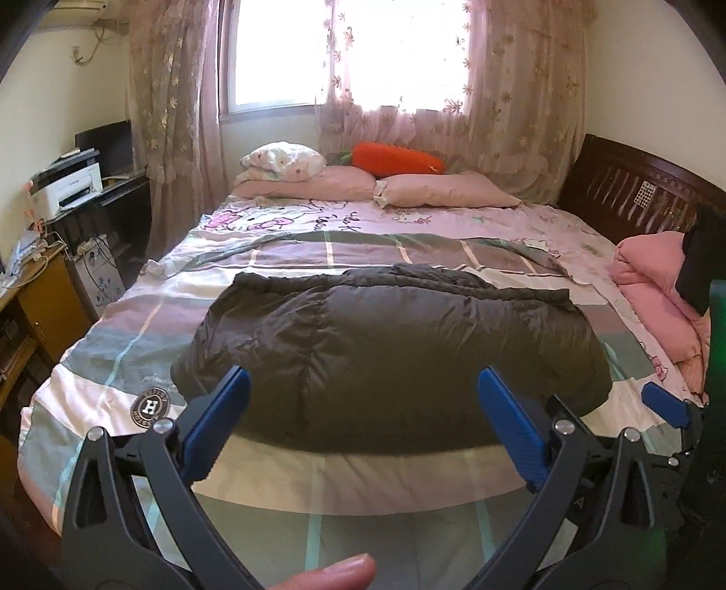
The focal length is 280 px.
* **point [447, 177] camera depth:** 123.9 centimeters
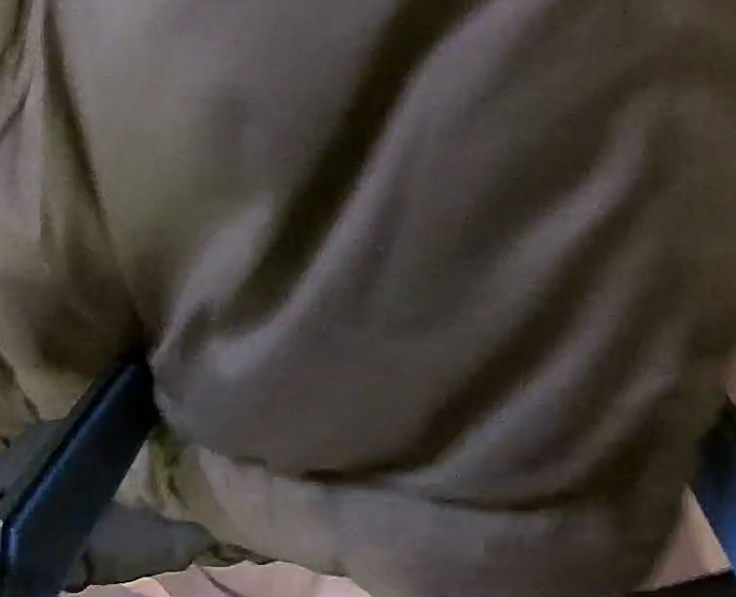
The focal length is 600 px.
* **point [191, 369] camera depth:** 9.1 centimeters
